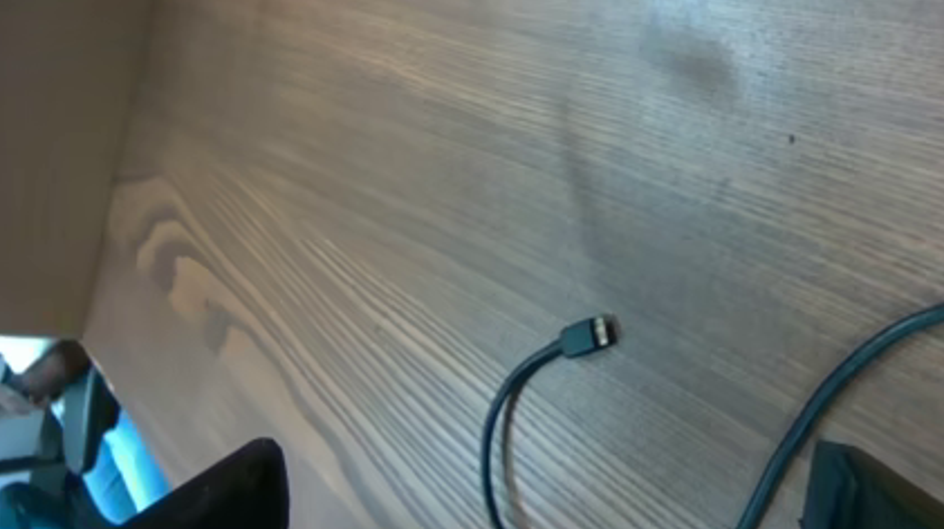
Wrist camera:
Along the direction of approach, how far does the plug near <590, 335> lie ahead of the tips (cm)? 21.5 centimeters.
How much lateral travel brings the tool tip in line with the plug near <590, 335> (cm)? 1.3 centimeters right.
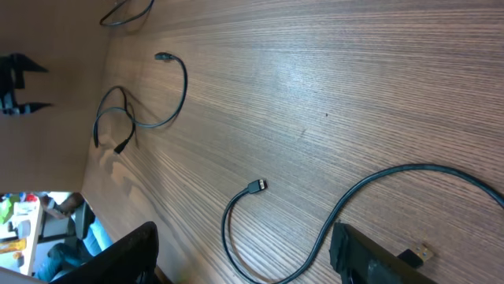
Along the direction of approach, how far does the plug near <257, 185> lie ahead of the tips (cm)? 21.5 centimeters.
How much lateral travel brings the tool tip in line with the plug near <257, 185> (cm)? 1.0 centimeters right.
